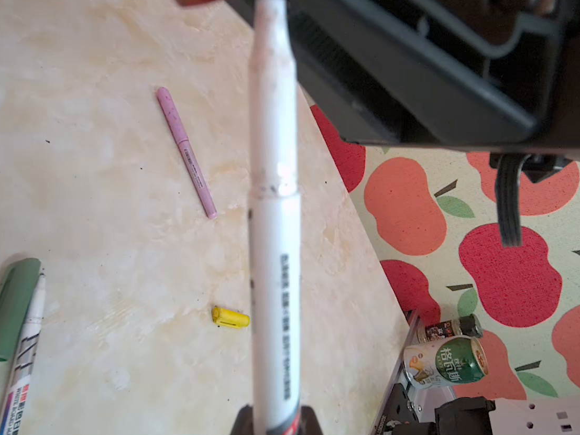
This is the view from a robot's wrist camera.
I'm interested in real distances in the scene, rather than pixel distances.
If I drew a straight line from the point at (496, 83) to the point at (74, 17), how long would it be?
Around 37.8 centimeters.

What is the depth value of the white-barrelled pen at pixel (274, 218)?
Around 6.6 centimeters.

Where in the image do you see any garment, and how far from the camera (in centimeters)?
Garment not found.

